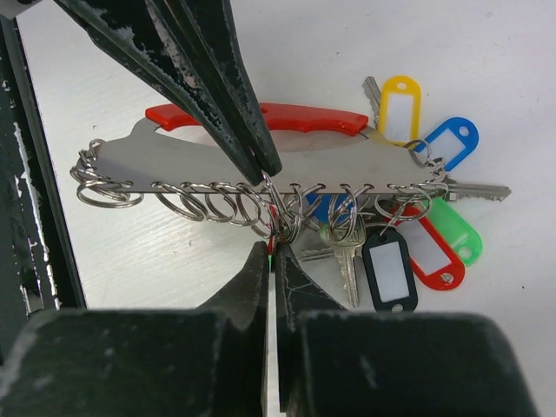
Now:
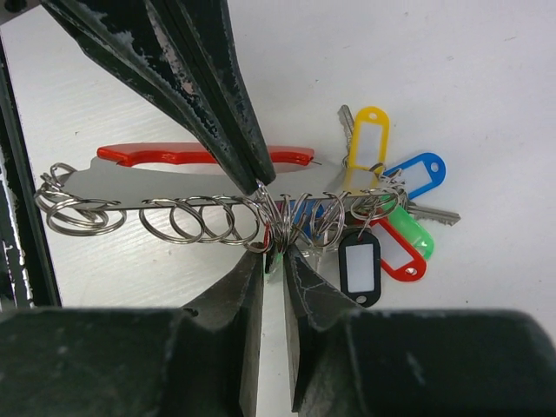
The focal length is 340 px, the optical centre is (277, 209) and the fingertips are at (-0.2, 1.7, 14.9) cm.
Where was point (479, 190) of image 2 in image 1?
[531, 159]
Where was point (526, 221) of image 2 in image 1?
out of view
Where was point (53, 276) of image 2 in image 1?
[77, 272]
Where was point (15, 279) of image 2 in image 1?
[40, 275]
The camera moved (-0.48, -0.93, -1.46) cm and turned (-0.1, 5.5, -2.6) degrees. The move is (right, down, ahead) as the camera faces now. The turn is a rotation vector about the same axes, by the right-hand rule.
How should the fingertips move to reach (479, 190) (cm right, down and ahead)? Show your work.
Same point in image 1: (531, 159)
Lens distortion: small
Without the rotation = (531, 159) rotated by (0.1, -5.5, 2.6) degrees = (485, 172)
Parallax in y = 172 - 190 = -18 px
Pixels from centre = 172 - 209 = -37 px
Depth = (focal length * move down - pixels from centre * move ahead) / parallax = (340 * (-0.93) - (-37) * (-1.46)) / (-18) = (-316.2 - 54.02) / (-18) = -370.22 / (-18) = 20.6 cm
Right of the camera ≈ 12.4 cm
Down from the camera ≈ -1.2 cm
Offset = (right, down, depth) - fingertips = (12.4, -1.2, 20.6) - (-0.2, 1.7, 14.9) = (12.6, -2.9, 5.7) cm
Between the fingers? no
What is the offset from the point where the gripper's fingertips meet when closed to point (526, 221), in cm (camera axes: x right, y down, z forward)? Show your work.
Same point in image 1: out of view, so can't triangulate
Depth ≈ 20.2 cm
Right of the camera ≈ 15.0 cm
Down from the camera ≈ 0.7 cm
Offset = (right, down, depth) - fingertips = (15.0, 0.7, 20.2) - (-0.2, 1.7, 14.9) = (15.2, -1.0, 5.3) cm
Between the fingers? no
